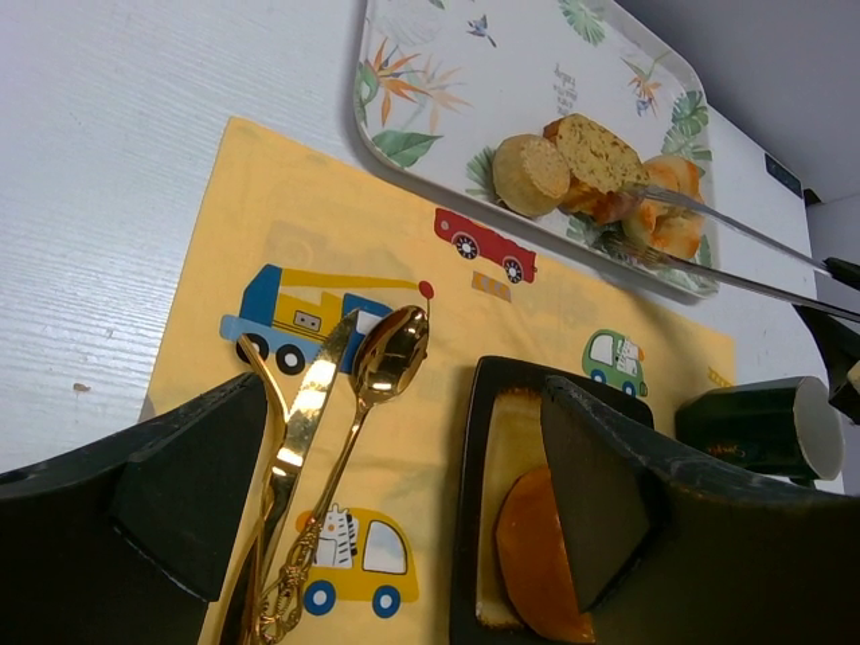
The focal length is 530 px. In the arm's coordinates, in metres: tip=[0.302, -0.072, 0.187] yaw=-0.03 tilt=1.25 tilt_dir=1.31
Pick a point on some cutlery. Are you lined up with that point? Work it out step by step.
Cutlery: at (363, 390)
Going straight down, the gripper lands at: (232, 435)
Offset right in the picture ~ 0.073 m
Offset up in the picture ~ 0.031 m
Picture right, in the arm's axes = (cos(yaw), sin(yaw)) = (cos(-0.03), sin(-0.03)) = (1.000, -0.030)
Picture up, in the arm's axes = (-sin(yaw), cos(yaw)) = (0.030, 1.000)
Move = offset right * picture right + offset up * picture up = 0.073 * (1.000, -0.030) + 0.031 * (0.030, 1.000) = (0.074, 0.029) m
New position = tip + move = (0.302, -0.072) + (0.074, 0.029) = (0.376, -0.043) m
Distance to move = sqrt(0.074**2 + 0.029**2) = 0.079 m
Lined up (within 0.02 m)? 0.079 >= 0.02, so no
